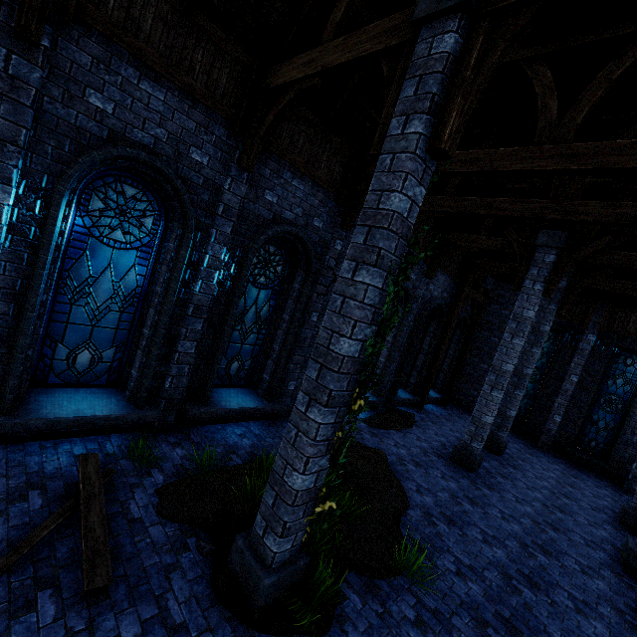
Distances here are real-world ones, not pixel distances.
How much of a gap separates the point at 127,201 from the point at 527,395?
17.9 metres

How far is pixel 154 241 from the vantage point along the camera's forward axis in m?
5.67

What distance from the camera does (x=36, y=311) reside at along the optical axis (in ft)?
14.2

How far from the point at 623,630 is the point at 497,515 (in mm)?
2448

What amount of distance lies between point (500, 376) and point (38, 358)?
418 inches

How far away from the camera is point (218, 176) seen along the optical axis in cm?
570

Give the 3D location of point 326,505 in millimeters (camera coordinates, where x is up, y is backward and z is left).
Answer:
(-2216, -3781, -100)

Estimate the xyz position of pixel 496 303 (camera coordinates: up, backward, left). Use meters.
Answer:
(0.82, -16.84, -9.40)

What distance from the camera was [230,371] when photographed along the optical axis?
7.59 meters

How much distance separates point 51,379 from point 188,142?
4490mm

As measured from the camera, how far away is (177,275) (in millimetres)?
5445

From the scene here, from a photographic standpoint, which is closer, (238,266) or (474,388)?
(238,266)

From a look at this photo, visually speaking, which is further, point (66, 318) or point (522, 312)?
point (522, 312)

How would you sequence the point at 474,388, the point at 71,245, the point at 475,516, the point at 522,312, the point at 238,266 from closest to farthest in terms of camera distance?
the point at 71,245 < the point at 238,266 < the point at 475,516 < the point at 522,312 < the point at 474,388

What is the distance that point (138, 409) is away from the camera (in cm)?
566

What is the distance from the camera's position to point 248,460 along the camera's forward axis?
250 inches

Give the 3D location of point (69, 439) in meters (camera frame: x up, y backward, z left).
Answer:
(-2.00, -5.27, 4.13)

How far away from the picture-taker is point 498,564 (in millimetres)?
5742

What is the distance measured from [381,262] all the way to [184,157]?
4.01m

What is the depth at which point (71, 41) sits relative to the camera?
13.1ft

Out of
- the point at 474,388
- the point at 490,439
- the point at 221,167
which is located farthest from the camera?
the point at 474,388

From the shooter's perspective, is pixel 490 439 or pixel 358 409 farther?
pixel 490 439

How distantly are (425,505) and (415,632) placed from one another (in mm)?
3087
